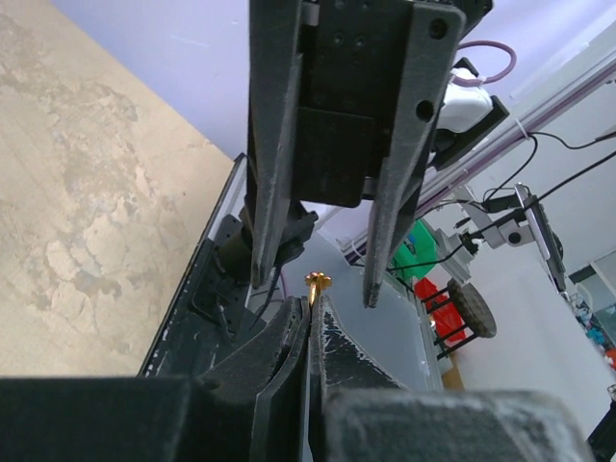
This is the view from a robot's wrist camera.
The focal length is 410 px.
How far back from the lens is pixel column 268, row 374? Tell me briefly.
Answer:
Approximately 3.1 inches.
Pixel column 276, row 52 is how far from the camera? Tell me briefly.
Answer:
Roughly 6.5 inches from the viewpoint.
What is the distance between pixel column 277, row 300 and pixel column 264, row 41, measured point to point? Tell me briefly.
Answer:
19.4 inches
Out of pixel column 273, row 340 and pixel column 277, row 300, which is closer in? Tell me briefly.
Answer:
The nearer one is pixel column 273, row 340.
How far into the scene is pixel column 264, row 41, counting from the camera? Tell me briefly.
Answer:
It's about 6.5 inches away.
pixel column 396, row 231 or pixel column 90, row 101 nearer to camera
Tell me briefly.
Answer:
Pixel column 396, row 231 is closest.
